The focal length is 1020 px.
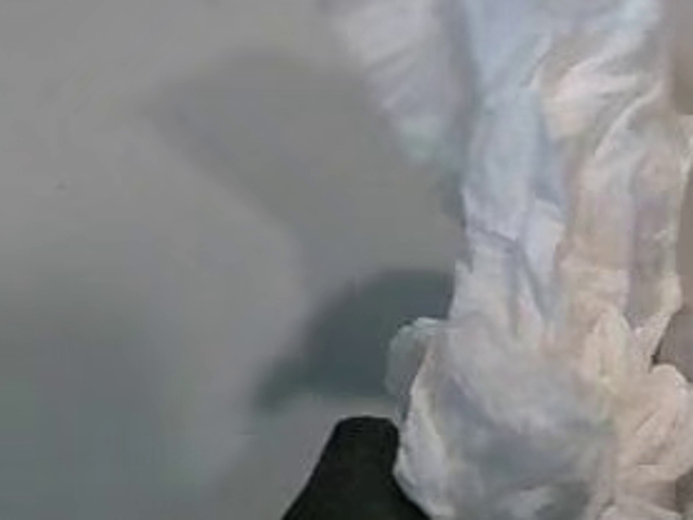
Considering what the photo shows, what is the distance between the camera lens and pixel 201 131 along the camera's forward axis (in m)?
0.147

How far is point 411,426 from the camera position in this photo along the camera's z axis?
0.080 metres

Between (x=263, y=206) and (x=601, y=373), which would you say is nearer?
(x=601, y=373)

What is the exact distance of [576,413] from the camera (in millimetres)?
74

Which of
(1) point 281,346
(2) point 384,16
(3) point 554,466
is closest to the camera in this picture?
(3) point 554,466

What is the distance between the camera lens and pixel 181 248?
0.440ft

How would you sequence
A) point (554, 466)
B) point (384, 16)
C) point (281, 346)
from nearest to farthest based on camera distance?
point (554, 466)
point (384, 16)
point (281, 346)

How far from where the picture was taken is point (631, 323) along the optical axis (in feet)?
0.289

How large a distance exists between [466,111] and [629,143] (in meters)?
0.016

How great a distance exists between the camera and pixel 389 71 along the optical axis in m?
0.096

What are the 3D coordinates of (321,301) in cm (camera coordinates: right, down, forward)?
(-0.3, 0.5, 12.5)

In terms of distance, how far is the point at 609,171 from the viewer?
0.302ft

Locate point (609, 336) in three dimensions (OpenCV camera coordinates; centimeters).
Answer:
(2.2, 0.6, 8.3)

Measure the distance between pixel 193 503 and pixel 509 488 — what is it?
0.045m

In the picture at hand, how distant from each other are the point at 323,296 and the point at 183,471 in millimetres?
27

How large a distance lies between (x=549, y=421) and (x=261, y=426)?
4.8cm

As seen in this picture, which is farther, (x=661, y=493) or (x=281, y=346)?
(x=281, y=346)

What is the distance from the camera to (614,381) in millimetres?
80

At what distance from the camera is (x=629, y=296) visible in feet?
0.294

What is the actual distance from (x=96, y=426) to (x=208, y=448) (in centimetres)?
1.4

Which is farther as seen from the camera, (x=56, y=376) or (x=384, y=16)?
(x=56, y=376)

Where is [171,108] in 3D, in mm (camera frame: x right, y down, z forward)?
(-24, -21, 151)
